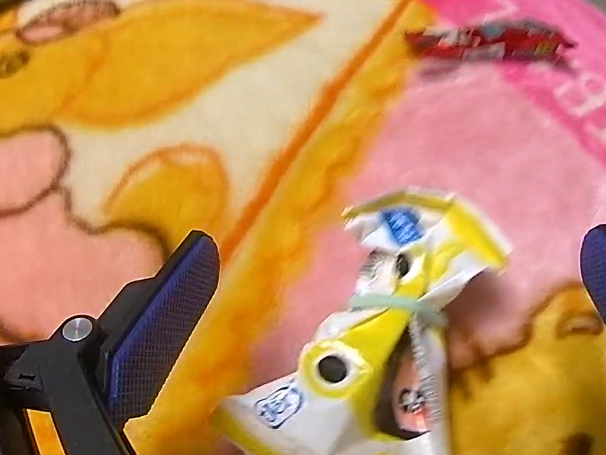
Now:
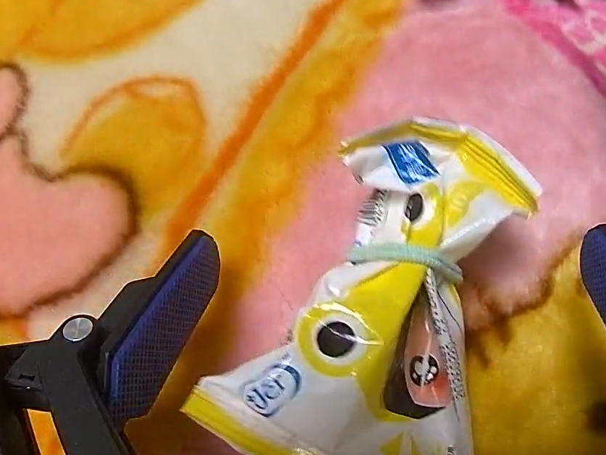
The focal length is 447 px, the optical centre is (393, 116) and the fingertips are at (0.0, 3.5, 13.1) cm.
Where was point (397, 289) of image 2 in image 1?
[385, 330]
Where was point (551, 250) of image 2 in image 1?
[533, 299]
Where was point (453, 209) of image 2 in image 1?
[437, 266]
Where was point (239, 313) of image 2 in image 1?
[256, 348]
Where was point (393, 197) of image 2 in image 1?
[387, 256]
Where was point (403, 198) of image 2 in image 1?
[394, 257]
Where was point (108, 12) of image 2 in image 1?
[139, 83]
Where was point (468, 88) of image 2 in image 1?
[463, 156]
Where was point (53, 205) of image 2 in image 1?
[95, 255]
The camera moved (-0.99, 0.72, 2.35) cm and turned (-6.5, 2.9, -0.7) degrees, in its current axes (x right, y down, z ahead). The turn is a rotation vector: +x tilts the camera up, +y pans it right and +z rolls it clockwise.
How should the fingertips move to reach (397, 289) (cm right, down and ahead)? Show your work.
In image 1: (385, 330)
Lens distortion: significant, but it mostly cancels in the depth
Without the rotation = (385, 330) rotated by (6.5, -2.9, 0.7) degrees = (361, 271)
Shift in x = 361 − 397 = -36 px
Pixels from centre = 361 − 393 = -32 px
Depth = (focal length × move right − pixels from centre × move ahead) / shift = (447 × (-0.99) − (-32) × 2.35) / (-36) = (-442.53 − (-75.2)) / (-36) = -367.33 / (-36) = 10.2 cm
Right of the camera ≈ 0.1 cm
Down from the camera ≈ 4.2 cm
Offset = (right, down, depth) − fingertips = (0.1, 4.2, 10.2) − (0.0, 3.5, 13.1) = (0.1, 0.7, -2.9) cm
Would the fingertips close on that exact spot? maybe
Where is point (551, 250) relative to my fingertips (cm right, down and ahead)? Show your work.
In image 1: (533, 299)
Lens distortion: significant, but it mostly cancels in the depth
Without the rotation = (533, 299) rotated by (6.5, -2.9, 0.7) degrees = (502, 242)
Shift in x = 502 − 551 = -49 px
Pixels from centre = 502 − 393 = 109 px
Depth = (focal length × move right − pixels from centre × move ahead) / shift = (447 × (-0.99) − 109 × 2.35) / (-49) = (-442.53 − 256.15) / (-49) = -698.68 / (-49) = 14.3 cm
Right of the camera ≈ 5.5 cm
Down from the camera ≈ 4.7 cm
Offset = (right, down, depth) − fingertips = (5.5, 4.7, 14.3) − (0.0, 3.5, 13.1) = (5.5, 1.2, 1.2) cm
Would the fingertips close on that exact spot? no
